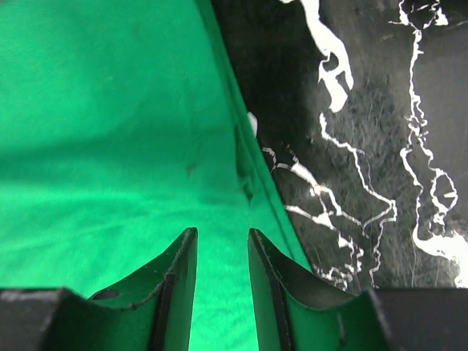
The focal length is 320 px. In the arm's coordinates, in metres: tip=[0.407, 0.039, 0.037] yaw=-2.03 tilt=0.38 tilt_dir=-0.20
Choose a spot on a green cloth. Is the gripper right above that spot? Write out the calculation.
Green cloth: at (110, 142)
Going straight down, the gripper lands at: (227, 207)
Offset right in the image ≈ -0.058 m
Offset up in the image ≈ 0.037 m
Image right, in the arm's axes = (cos(yaw), sin(yaw)) = (cos(-2.03), sin(-2.03)) = (-0.443, -0.896)
Image up, in the arm's axes = (-sin(yaw), cos(yaw)) = (0.896, -0.443)
Move = offset right × image right + offset up × image up = -0.058 × (-0.443, -0.896) + 0.037 × (0.896, -0.443) = (0.059, 0.036) m
Goal = tip + move = (0.407, 0.039) + (0.059, 0.036) = (0.466, 0.075) m
Length of the move = √(0.059² + 0.036²) = 0.069 m
Lined up (within 0.02 m)? 0.069 ≥ 0.02, so no
